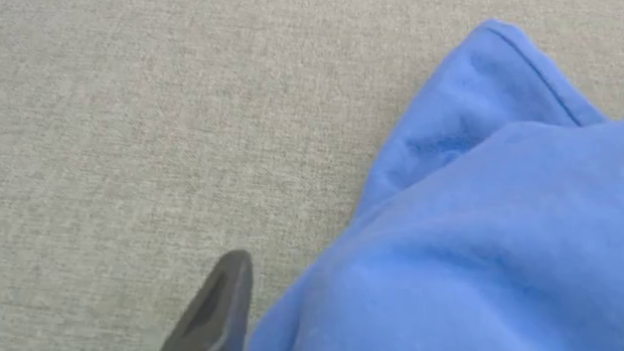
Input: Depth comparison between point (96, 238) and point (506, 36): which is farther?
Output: Looks like point (506, 36).
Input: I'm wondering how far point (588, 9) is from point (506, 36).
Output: roughly 77 mm
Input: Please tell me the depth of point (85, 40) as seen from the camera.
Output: Roughly 212 mm.
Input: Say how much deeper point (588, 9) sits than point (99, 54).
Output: Estimated 40 mm.
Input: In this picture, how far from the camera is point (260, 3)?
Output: Estimated at 234 mm.
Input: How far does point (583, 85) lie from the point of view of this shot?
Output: Close to 206 mm.
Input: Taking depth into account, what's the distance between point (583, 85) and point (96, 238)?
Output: Straight line: 192 mm.
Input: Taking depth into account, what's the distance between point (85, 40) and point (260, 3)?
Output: My estimate is 77 mm.
